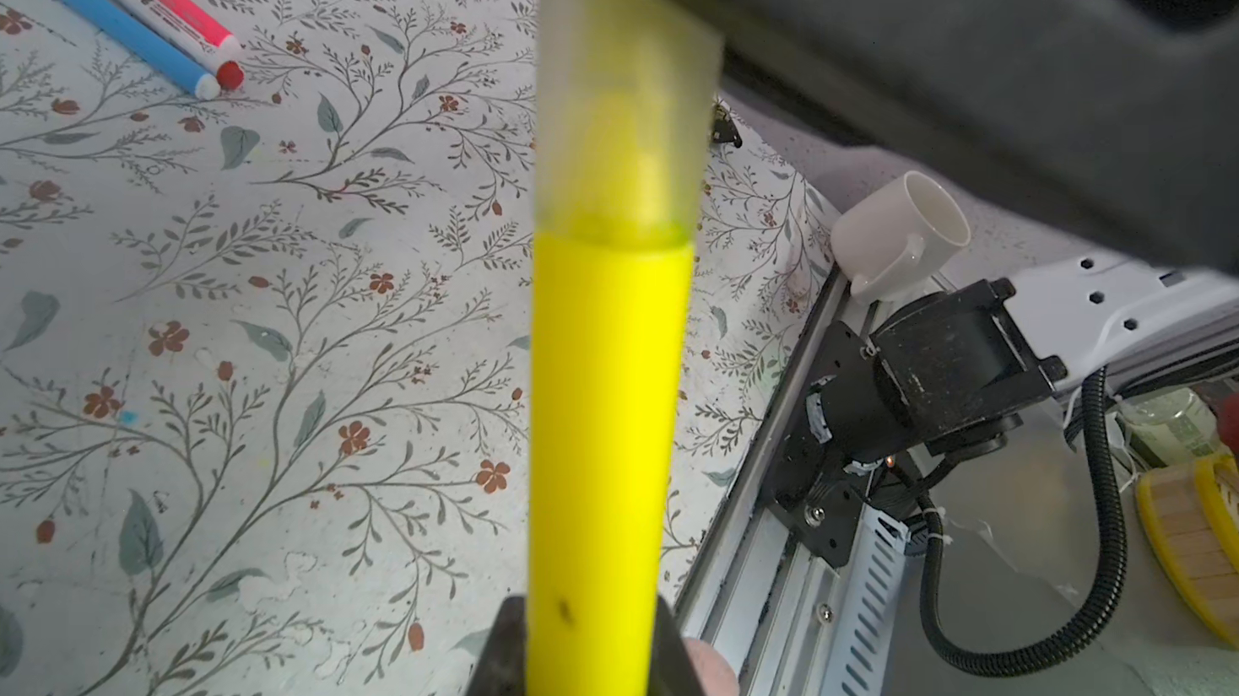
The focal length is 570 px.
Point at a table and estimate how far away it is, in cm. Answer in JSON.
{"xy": [88, 291], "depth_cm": 26.5}
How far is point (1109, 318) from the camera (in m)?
0.291
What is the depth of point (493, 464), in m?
0.311
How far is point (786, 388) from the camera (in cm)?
44.9
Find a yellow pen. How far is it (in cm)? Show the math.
Pixel: (606, 415)
Edge pixels: (531, 372), (680, 375)
Apparent size = sqrt((680 - 531)^2 + (375 - 372)^2) = 149 px
Real size: about 1.4 cm
Depth = focal length * real size / apparent size = 570 * 1.4 / 149 = 5.4 cm
